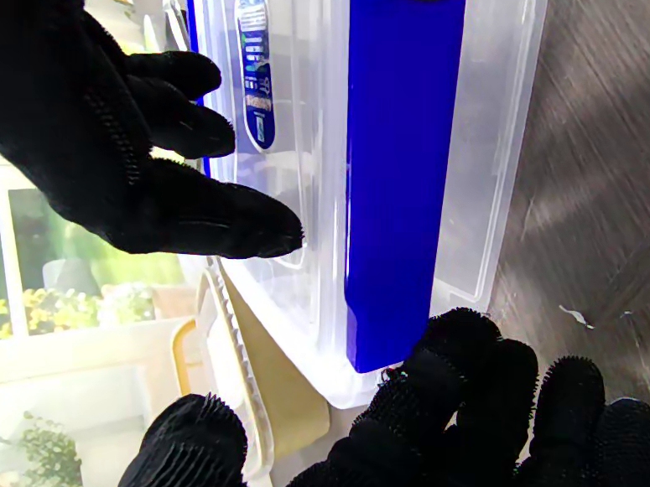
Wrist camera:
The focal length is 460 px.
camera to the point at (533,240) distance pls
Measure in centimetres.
Approximately 14.6cm.

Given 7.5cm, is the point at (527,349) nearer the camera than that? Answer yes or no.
No.

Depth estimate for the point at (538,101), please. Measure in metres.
Approximately 0.138m.

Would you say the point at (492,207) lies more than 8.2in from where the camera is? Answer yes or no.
No.

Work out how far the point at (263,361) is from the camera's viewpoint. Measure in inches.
Approximately 13.3in.

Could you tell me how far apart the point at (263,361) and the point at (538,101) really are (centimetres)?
Approximately 26.2cm.

